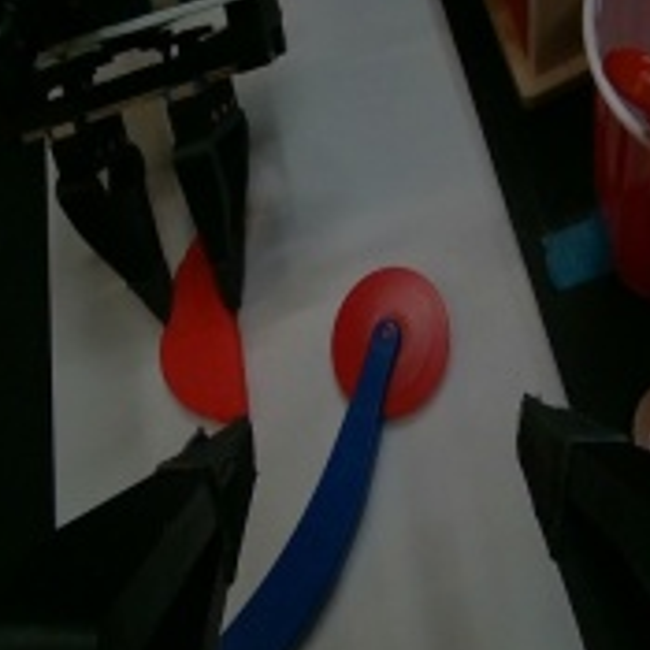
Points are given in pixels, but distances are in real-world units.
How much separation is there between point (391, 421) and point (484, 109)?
140 mm

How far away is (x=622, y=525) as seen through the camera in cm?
9.6

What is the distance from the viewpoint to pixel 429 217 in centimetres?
30.5

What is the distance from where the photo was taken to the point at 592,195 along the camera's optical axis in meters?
0.284

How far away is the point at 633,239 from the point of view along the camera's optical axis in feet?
0.742

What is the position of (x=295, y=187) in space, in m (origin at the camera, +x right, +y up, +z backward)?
(-0.016, 0.058, -0.337)

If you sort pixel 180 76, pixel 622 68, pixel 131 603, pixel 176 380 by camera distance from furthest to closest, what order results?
1. pixel 176 380
2. pixel 180 76
3. pixel 622 68
4. pixel 131 603

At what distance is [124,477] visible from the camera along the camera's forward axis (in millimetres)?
317

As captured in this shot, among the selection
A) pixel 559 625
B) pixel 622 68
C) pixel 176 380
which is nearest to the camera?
pixel 622 68

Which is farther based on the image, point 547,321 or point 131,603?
point 547,321

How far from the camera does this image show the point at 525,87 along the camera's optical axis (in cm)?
30.1

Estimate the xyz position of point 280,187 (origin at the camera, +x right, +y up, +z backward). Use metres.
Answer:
(-0.025, 0.059, -0.340)

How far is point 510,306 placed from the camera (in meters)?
0.278

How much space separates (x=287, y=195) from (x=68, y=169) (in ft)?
0.369

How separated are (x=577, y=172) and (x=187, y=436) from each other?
0.226 meters

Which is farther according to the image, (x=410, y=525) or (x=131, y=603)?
(x=410, y=525)

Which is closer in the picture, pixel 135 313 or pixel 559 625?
pixel 559 625

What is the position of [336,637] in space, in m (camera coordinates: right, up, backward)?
(0.005, -0.105, -0.258)

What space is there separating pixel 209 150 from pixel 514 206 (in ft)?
0.499

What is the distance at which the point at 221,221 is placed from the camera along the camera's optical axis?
30.0cm

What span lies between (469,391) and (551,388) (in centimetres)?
3.7

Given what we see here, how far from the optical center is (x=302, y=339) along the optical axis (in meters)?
0.307

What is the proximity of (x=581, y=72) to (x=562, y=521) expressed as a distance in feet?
0.748
